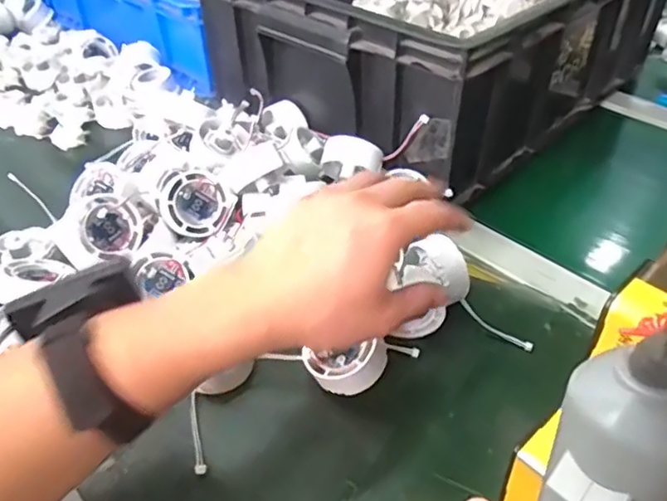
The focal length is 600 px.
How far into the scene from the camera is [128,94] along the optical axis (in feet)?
2.350

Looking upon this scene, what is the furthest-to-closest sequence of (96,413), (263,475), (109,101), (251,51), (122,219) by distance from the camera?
(109,101) → (251,51) → (122,219) → (263,475) → (96,413)

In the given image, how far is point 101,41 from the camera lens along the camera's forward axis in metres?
0.806

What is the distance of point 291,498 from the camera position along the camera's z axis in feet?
1.185

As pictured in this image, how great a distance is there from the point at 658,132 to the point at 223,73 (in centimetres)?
61.2

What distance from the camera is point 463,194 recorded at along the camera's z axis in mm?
572

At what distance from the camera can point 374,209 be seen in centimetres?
32.8

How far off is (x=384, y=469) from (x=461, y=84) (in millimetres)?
290

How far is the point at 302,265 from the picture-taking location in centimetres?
31.0

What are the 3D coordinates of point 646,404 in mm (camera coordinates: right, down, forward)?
(67, 33, 128)

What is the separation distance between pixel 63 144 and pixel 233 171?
290mm

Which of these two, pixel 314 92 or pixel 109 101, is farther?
pixel 109 101

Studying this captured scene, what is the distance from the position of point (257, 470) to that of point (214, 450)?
31mm

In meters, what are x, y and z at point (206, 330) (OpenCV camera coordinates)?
(-0.062, 0.039, 0.295)

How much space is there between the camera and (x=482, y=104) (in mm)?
513

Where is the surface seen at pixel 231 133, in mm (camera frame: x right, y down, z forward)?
(-95, -109, 560)

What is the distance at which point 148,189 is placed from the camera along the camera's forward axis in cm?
49.8

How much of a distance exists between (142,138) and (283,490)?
0.391 metres

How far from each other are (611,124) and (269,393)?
649 mm

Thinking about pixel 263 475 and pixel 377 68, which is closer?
pixel 263 475

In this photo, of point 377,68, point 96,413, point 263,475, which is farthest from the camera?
point 377,68

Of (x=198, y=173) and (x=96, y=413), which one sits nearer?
(x=96, y=413)

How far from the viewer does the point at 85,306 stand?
1.021 feet
